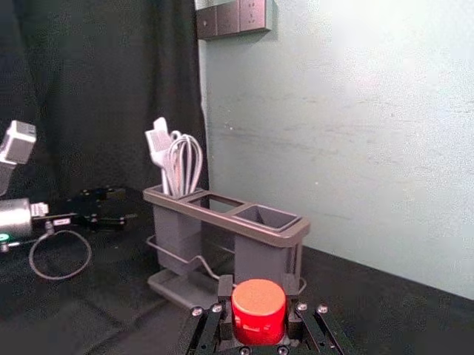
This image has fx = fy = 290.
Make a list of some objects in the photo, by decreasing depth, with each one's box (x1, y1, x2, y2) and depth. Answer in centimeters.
- gray wall socket: [197, 0, 273, 40]; 85.0 cm
- black curtain: [0, 0, 205, 200]; 83.2 cm
- white pastry brush: [145, 126, 172, 195]; 39.6 cm
- gray utensil holder: [144, 186, 310, 283]; 29.3 cm

